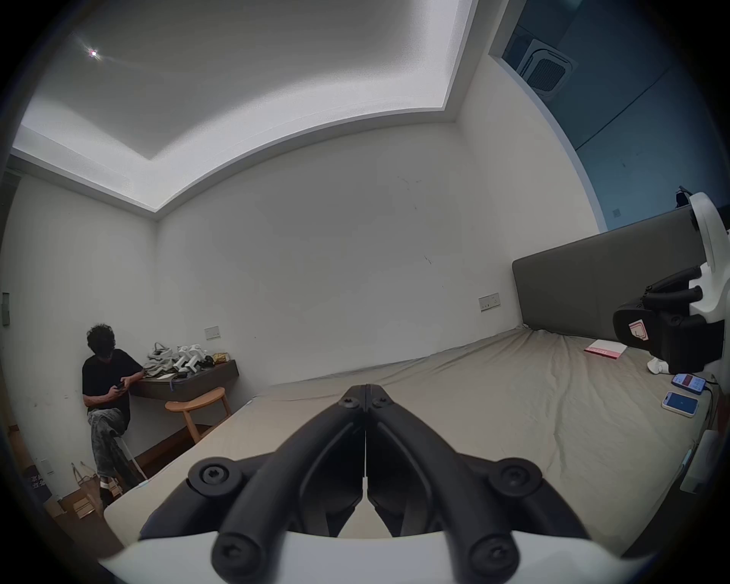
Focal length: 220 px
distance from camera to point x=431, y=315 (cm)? In camera coordinates, point x=431, y=315 has a depth of 143.6 cm.
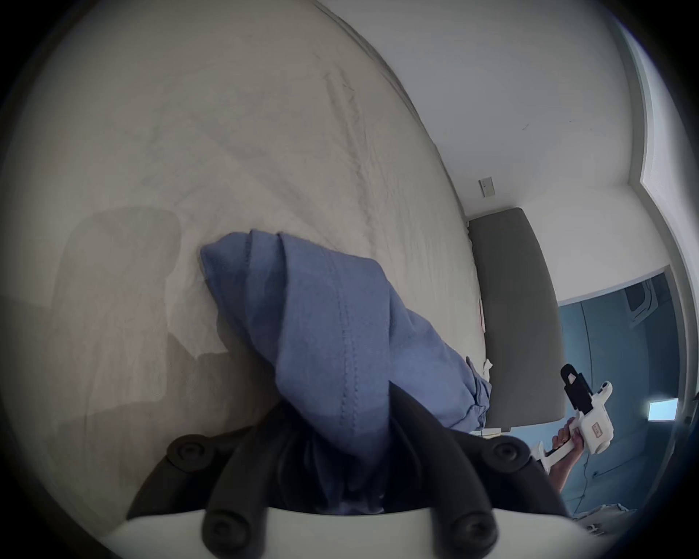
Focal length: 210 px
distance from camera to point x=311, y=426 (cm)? In camera coordinates, point x=311, y=426 has a depth of 6.4 cm.
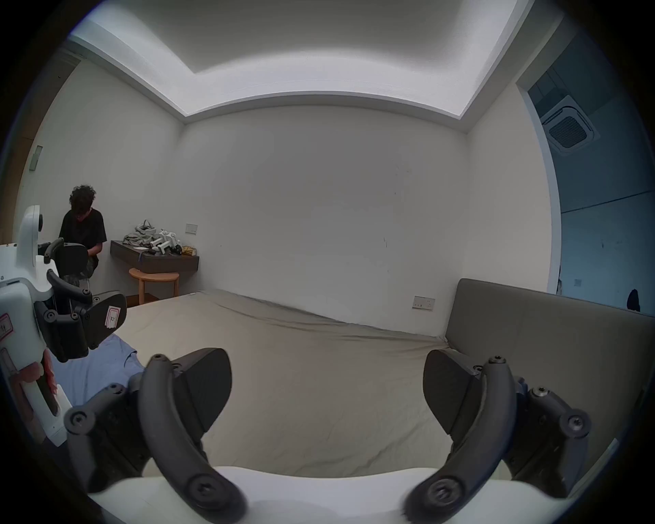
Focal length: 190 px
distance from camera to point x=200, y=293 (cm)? In camera coordinates, point x=200, y=293 has a depth of 132.0 cm.
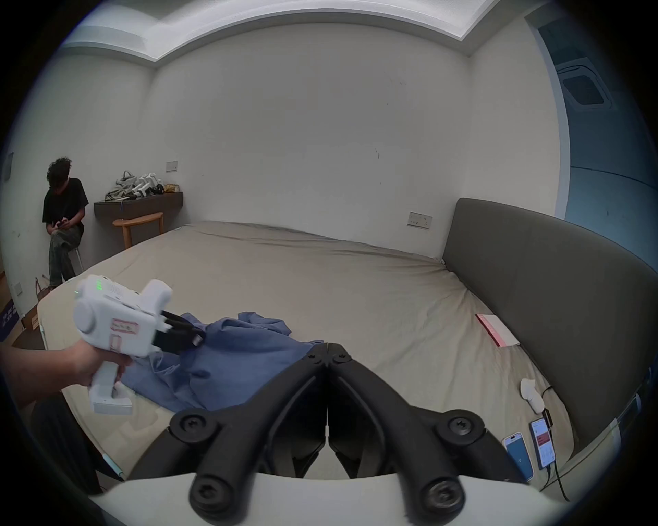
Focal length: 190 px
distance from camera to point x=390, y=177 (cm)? In camera coordinates, point x=390, y=177 has a depth of 120.4 cm.
